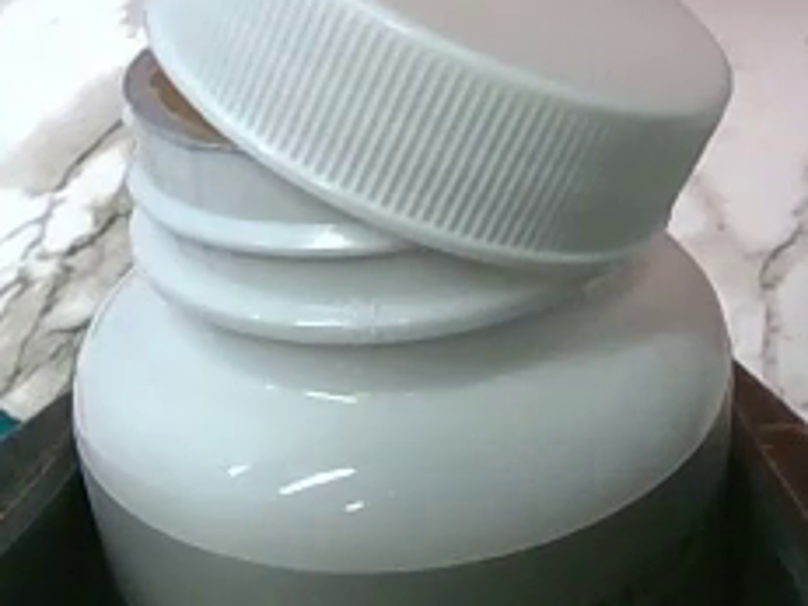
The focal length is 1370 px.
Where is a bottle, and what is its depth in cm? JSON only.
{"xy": [400, 401], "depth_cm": 8.6}
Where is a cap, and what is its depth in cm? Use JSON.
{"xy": [463, 71], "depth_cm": 7.7}
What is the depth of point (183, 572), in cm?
9.0
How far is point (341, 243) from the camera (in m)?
0.082
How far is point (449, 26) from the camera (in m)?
0.079
